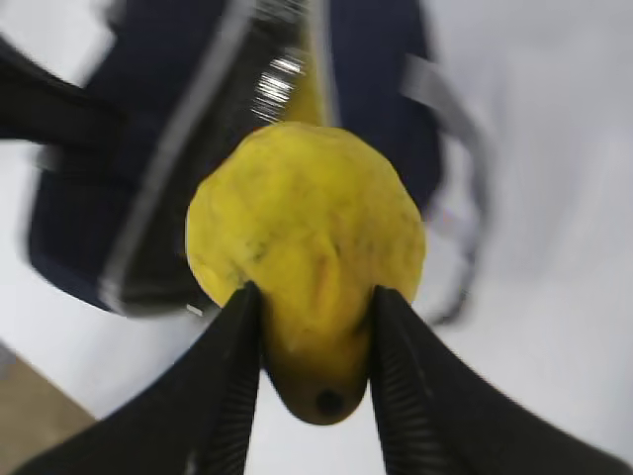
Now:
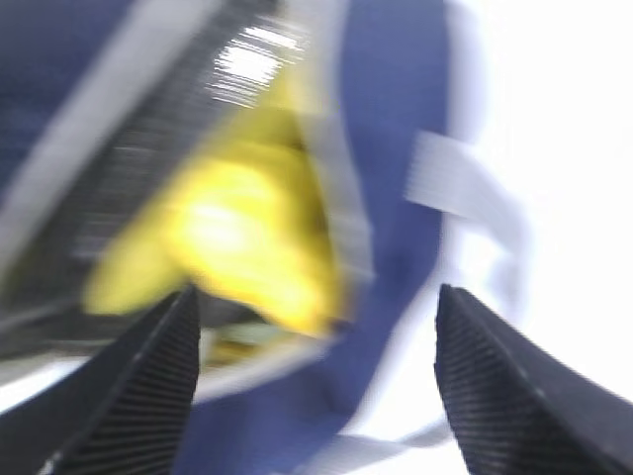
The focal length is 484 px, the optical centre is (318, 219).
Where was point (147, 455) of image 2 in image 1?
on the gripper
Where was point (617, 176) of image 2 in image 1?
[557, 132]
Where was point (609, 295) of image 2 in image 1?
[566, 223]
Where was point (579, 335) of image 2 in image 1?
[548, 259]
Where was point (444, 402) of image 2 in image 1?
on the gripper
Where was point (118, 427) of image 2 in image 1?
on the gripper
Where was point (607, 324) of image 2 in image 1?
[569, 246]
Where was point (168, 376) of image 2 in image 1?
on the gripper
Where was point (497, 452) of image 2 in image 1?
on the gripper
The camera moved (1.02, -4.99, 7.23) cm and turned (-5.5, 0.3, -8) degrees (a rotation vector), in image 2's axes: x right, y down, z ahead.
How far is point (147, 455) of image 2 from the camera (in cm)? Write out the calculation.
Same point in image 1: it moves with the camera, so can't triangulate
Depth by eye: about 8.9 cm
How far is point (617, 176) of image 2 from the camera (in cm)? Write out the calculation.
Same point in image 1: (557, 132)
Lens distortion: small
Corrected for the turn = (557, 132) rotated by (5.5, -0.3, 8) degrees = (572, 118)
Shift in y = 118 - 176 = -58 px
Pixels from centre = 118 - 219 = -101 px
Depth = (focal length * move down - pixels from centre * move ahead) / shift = (484 * (-4.99) - (-101) * 7.23) / (-58) = (-2415.16 - (-730.23)) / (-58) = -1684.93 / (-58) = 29.1 cm
